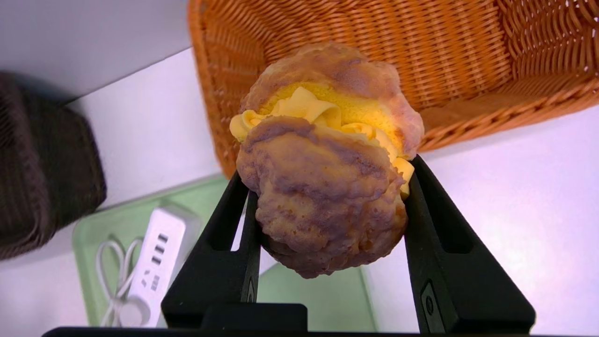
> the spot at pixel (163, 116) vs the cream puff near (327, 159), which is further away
spot at pixel (163, 116)
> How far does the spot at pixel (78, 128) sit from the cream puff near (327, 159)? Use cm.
42.9
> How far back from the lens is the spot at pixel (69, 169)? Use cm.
35.3
